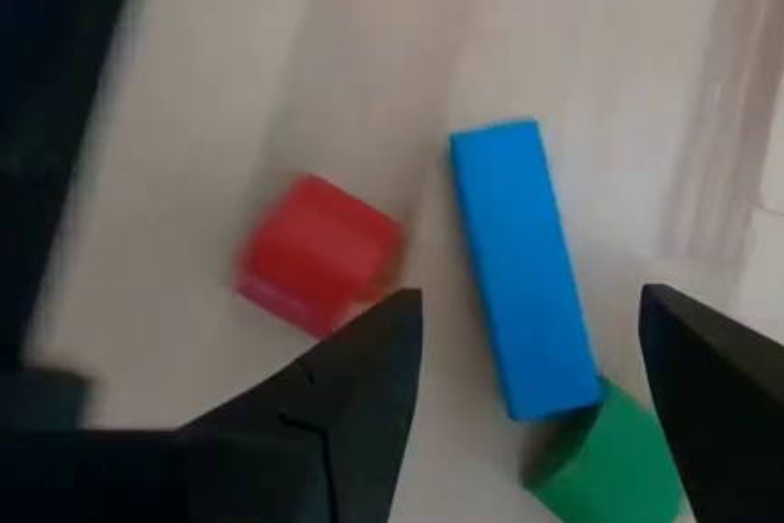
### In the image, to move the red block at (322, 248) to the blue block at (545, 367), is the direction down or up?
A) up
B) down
B) down

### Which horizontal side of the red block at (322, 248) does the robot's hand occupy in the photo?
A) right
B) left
A) right

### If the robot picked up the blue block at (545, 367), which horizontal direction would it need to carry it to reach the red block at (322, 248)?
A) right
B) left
B) left

